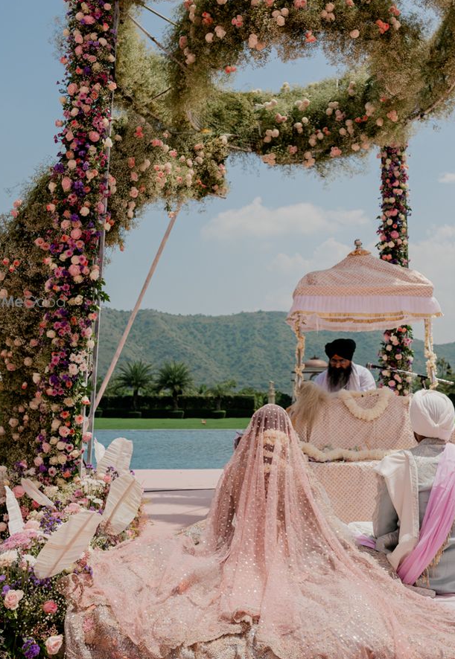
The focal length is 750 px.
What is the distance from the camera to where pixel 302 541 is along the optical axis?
3666 millimetres

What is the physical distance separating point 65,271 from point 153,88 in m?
2.29

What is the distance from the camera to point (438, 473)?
149 inches

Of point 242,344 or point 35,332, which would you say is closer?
point 35,332

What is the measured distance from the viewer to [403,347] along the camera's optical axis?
9.59 m

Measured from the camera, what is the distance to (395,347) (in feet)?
31.4

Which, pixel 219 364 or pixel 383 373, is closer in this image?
pixel 383 373

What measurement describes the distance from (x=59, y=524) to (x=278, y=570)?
110 centimetres

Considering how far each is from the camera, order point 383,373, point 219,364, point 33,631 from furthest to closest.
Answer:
point 219,364, point 383,373, point 33,631

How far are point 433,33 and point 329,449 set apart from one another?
409cm

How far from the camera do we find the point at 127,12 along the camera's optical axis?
269 inches

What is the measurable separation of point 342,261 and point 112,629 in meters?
5.78

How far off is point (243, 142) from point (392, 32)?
2.38m

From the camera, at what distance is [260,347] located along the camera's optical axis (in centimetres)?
6267

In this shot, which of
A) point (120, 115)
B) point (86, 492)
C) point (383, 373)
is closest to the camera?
point (86, 492)

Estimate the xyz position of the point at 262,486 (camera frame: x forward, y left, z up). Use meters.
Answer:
(3.78, -0.18, -0.79)

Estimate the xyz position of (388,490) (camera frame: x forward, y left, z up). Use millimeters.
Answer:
(3820, -826, -826)

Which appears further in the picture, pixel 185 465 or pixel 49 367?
pixel 185 465

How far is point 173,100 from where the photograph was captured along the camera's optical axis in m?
7.35

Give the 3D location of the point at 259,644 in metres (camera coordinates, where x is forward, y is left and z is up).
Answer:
(3.08, -0.13, -1.28)

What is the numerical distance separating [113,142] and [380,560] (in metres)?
4.66

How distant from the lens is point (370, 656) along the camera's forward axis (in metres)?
3.06

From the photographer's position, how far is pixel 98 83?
21.5ft
